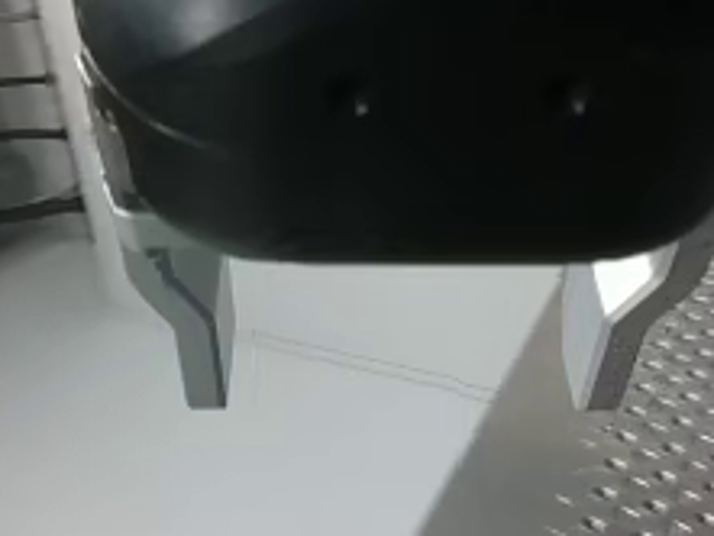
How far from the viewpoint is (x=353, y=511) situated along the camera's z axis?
1.374 m

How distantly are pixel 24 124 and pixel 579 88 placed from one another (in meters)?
1.994

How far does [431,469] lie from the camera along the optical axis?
1.452 m

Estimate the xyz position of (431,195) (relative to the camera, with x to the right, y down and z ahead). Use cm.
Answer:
(0.7, -0.7, 8.9)

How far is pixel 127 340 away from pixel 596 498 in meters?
1.444

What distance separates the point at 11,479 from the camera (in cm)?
144.8

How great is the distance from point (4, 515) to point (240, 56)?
1.442m

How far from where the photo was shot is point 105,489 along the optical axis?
142.4 centimetres

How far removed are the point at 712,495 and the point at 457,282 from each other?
42.67 inches

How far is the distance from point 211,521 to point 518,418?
0.990 meters

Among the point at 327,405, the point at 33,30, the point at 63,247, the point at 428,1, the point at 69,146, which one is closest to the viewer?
the point at 428,1

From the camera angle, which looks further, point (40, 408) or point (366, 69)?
point (40, 408)

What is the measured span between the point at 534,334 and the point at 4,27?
1580 millimetres

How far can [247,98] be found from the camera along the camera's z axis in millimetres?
82

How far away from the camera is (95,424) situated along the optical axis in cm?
155.3

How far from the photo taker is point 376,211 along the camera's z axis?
0.296ft

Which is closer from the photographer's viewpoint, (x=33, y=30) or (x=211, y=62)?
(x=211, y=62)

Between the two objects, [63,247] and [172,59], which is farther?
[63,247]

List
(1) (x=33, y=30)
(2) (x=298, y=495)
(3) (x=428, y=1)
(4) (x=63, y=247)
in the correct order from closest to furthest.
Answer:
(3) (x=428, y=1), (2) (x=298, y=495), (1) (x=33, y=30), (4) (x=63, y=247)

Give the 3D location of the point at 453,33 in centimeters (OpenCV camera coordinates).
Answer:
(0.8, -1.8, 7.9)

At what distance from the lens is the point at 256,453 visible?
148.3 cm

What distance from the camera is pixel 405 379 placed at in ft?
5.380

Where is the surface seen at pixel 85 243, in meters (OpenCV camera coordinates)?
(-0.580, -0.052, 2.087)
